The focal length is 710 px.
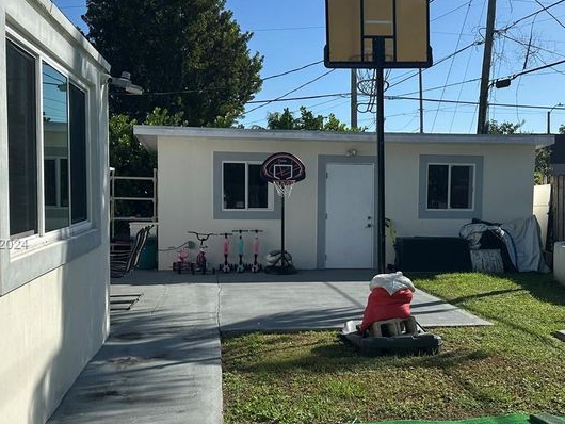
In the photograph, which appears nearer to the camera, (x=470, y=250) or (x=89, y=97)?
(x=89, y=97)

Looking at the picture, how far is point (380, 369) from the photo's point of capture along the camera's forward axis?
21.1ft

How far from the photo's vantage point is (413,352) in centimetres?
700

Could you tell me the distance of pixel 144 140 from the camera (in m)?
14.2

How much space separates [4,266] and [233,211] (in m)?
10.3

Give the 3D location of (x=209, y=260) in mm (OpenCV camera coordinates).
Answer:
(-1458, 988, 14384)

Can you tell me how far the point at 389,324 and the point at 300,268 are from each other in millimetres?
7540

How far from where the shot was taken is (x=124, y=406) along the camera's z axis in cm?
547

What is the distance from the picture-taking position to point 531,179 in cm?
1535

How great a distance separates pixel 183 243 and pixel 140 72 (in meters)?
15.0

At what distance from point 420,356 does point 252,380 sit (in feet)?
5.87

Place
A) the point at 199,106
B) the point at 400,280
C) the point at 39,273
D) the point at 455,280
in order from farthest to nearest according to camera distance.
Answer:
the point at 199,106 → the point at 455,280 → the point at 400,280 → the point at 39,273

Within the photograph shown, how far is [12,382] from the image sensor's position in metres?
4.23

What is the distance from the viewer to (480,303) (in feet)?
33.2

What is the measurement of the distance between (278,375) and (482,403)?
6.05 ft

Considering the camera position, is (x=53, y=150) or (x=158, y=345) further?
(x=158, y=345)

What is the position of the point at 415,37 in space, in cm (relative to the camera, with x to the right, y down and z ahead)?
(181, -236, 960)

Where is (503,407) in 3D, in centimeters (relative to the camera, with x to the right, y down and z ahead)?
(169, 150, 523)

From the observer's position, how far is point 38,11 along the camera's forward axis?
5141 mm

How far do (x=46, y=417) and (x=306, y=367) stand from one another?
2.40m

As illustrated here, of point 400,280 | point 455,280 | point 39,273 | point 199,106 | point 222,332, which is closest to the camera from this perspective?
point 39,273

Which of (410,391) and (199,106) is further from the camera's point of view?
(199,106)

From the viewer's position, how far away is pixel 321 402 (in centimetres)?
547
